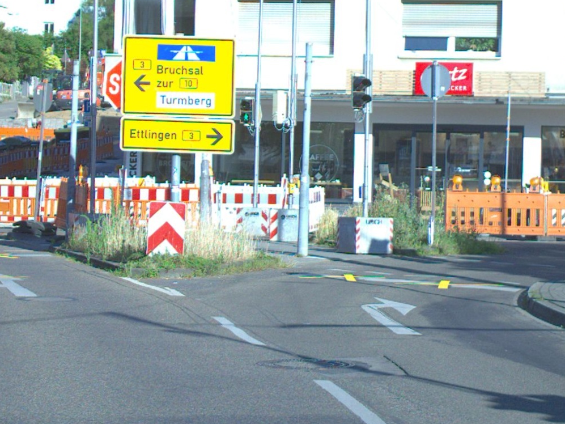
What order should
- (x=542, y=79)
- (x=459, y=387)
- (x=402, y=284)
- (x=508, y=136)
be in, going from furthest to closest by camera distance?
(x=508, y=136)
(x=542, y=79)
(x=402, y=284)
(x=459, y=387)

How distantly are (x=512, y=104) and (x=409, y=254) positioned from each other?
51.6ft

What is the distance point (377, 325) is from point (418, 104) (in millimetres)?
28767

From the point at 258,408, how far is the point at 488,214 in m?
30.5

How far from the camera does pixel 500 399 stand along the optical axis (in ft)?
42.6

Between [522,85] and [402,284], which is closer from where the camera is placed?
[402,284]

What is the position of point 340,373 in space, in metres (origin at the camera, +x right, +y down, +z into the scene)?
(0.43, 1.20, 14.57)

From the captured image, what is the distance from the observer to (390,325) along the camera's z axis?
19347 mm

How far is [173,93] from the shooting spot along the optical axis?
95.3 feet

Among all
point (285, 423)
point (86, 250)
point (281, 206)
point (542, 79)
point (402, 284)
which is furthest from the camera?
point (542, 79)

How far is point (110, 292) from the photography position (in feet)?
75.9

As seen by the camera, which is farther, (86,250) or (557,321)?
(86,250)

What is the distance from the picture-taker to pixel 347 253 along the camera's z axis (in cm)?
3248

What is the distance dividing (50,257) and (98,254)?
4.14ft

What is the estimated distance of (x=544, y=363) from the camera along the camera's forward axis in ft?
50.8

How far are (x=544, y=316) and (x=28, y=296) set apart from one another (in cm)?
582

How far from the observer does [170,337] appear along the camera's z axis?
688 inches

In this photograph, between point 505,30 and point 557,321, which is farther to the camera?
point 505,30

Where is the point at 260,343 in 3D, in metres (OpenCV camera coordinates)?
(-0.19, 1.14, 16.90)

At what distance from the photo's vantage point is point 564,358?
633 inches

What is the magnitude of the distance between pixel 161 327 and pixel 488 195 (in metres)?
24.7

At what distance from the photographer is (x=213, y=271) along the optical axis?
2620cm

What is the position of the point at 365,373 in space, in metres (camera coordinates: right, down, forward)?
(0.63, 1.20, 14.60)
